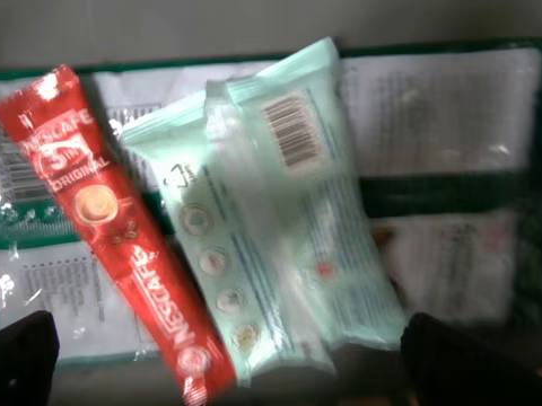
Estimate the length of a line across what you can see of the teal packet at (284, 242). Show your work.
Actual size ≈ 12.2 cm
Edge pixels: (224, 84), (322, 340)
Apparent size = √((322 - 224)² + (340 - 84)²) = 274 px
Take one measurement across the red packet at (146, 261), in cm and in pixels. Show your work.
Actual size ≈ 15.7 cm
Edge pixels: (29, 86), (228, 384)
Apparent size = √((228 - 29)² + (384 - 86)²) = 358 px
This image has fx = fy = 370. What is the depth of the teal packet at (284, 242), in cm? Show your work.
Depth = focal length · actual size / apparent size = 370 · 12.2 / 274 = 16.5 cm
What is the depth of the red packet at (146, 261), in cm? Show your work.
Depth = focal length · actual size / apparent size = 370 · 15.7 / 358 = 16.2 cm
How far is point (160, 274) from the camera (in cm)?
15.9
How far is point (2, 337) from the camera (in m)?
0.08
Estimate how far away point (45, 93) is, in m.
0.15
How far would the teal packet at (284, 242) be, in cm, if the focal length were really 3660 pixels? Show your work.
Depth = focal length · actual size / apparent size = 3660 · 12.2 / 274 = 163.0 cm
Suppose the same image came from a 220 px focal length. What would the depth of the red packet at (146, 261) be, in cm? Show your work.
Depth = focal length · actual size / apparent size = 220 · 15.7 / 358 = 9.6 cm
